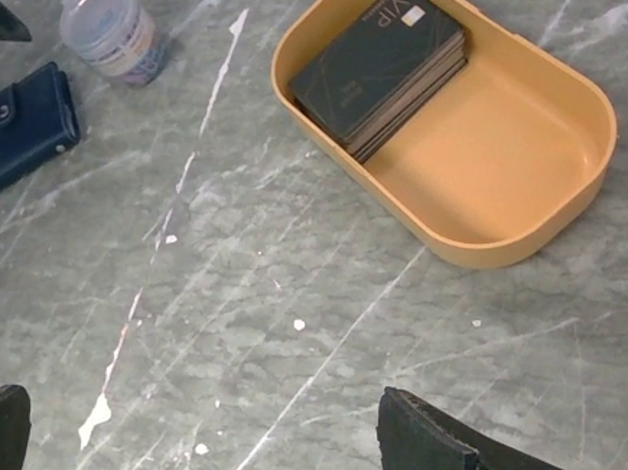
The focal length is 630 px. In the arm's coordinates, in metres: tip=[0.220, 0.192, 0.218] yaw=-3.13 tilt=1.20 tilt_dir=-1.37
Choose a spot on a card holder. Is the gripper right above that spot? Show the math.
Card holder: pixel (22, 130)
Where the gripper would land: (385, 461)
Offset right in the image ≈ -0.261 m
Offset up in the image ≈ 0.260 m
Image right, in the arm's axes = (cos(yaw), sin(yaw)) = (cos(-3.13), sin(-3.13)) = (-1.000, -0.012)
Image up, in the arm's axes = (-sin(yaw), cos(yaw)) = (0.012, -1.000)
Move = offset right × image right + offset up × image up = -0.261 × (-1.000, -0.012) + 0.260 × (0.012, -1.000) = (0.264, -0.257) m
Target = tip + move = (0.220, 0.192) + (0.264, -0.257) = (0.484, -0.065) m
Distance to move = √(0.264² + (-0.257)²) = 0.368 m
Lined up (within 0.02 m)? 0.368 ≥ 0.02, so no
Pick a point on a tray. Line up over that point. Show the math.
Tray: pixel (484, 175)
Where the gripper would land: (385, 461)
Offset right in the image ≈ 0.065 m
Offset up in the image ≈ 0.150 m
Image right, in the arm's axes = (cos(yaw), sin(yaw)) = (cos(-3.13), sin(-3.13)) = (-1.000, -0.012)
Image up, in the arm's axes = (-sin(yaw), cos(yaw)) = (0.012, -1.000)
Move = offset right × image right + offset up × image up = 0.065 × (-1.000, -0.012) + 0.150 × (0.012, -1.000) = (-0.063, -0.151) m
Target = tip + move = (0.220, 0.192) + (-0.063, -0.151) = (0.157, 0.041) m
Distance to move = √((-0.063)² + (-0.151)²) = 0.164 m
Lined up to begin with (within 0.02 m)? 0.164 ≥ 0.02, so no
